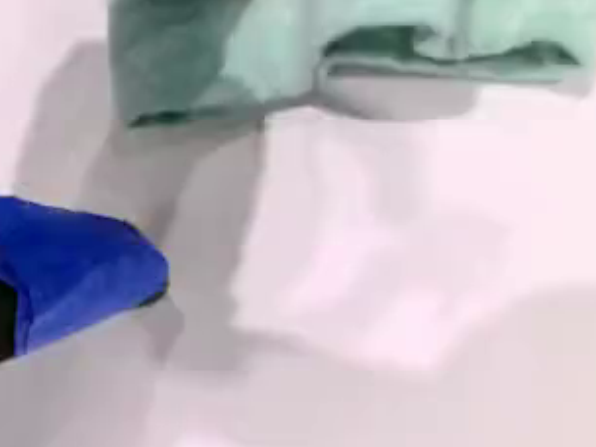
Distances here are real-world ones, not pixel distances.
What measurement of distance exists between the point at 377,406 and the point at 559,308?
0.027 meters

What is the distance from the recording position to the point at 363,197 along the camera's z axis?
113mm

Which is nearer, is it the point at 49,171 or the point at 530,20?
the point at 530,20

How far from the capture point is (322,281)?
11.5 cm

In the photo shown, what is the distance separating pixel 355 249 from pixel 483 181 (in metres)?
0.019

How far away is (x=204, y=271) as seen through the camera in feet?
0.409

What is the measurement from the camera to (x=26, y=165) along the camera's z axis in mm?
142

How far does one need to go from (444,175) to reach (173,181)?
4.2 centimetres

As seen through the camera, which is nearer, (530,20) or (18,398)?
(530,20)

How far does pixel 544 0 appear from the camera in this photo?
0.101 meters

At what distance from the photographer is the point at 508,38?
0.101 metres

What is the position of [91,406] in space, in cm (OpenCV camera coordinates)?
(-3.4, 3.4, 13.6)

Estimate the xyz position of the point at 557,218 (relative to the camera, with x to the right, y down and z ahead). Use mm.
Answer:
(30, 0, 101)

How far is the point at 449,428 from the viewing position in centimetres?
10.5

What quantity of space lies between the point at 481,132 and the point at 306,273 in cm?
3.0

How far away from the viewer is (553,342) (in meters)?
0.100

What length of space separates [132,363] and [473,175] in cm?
6.3

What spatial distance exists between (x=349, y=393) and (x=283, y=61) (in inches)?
1.97

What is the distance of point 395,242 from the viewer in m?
0.110

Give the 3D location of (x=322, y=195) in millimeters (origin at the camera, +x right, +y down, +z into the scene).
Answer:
(3, -4, 116)

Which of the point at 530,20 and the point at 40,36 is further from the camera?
the point at 40,36
